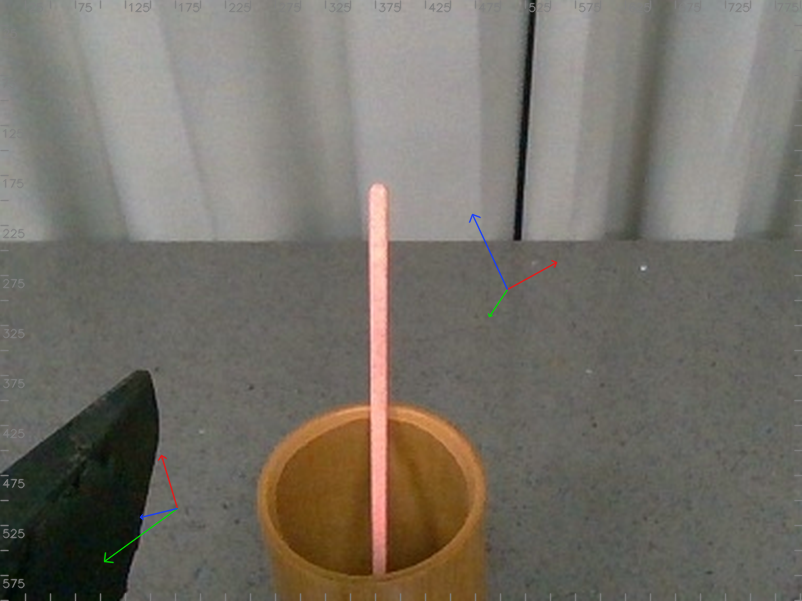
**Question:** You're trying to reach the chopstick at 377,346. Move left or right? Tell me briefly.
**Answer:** The chopstick at 377,346 is positioned to the gripper's left.

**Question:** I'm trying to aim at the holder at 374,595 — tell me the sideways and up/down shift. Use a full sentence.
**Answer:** To aim the arm at the holder at 374,595, jog it 2.1 centimetres to the left and 16.2 centimetres down.

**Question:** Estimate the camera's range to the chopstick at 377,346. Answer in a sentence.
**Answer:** The distance from the camera to the chopstick at 377,346 comes out to 31.3 centimetres.

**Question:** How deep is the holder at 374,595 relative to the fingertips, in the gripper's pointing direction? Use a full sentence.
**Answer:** Counting only the direction the gripper points, the holder at 374,595 is ahead of the jaw tips by 8.7 centimetres.

